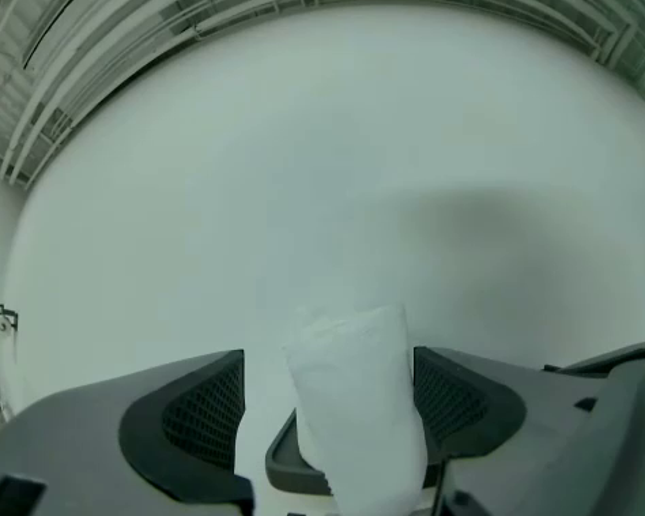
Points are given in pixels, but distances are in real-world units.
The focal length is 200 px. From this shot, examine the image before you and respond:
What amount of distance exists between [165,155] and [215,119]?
0.141 metres

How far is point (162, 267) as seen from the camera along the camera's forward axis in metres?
0.279

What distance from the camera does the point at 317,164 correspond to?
0.917 ft

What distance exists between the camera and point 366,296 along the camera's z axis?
8.34 inches

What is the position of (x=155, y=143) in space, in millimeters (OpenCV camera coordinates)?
(-434, -292, 409)

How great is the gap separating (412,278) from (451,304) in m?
0.050

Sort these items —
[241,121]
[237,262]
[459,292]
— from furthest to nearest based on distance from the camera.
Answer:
[241,121] → [237,262] → [459,292]

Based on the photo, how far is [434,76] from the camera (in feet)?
1.065

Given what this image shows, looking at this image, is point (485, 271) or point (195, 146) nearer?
point (485, 271)

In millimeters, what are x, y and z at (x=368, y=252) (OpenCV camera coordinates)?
(51, -6, 227)

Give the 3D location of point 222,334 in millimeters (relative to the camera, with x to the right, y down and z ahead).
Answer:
(-123, 94, 232)

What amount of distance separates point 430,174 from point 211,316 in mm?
342

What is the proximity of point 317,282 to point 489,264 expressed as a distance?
0.202 meters

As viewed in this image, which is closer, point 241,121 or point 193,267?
point 193,267

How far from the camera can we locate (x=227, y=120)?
366 millimetres

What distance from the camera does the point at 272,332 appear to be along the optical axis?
0.727 feet

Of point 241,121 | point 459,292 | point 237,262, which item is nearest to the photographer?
point 459,292

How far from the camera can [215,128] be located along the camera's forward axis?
0.364 metres

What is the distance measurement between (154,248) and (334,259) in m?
0.302

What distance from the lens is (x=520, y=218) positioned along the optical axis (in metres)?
0.206

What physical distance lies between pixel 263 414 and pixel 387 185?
31.5 cm

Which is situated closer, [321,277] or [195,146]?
[321,277]

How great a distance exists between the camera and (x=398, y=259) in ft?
0.718
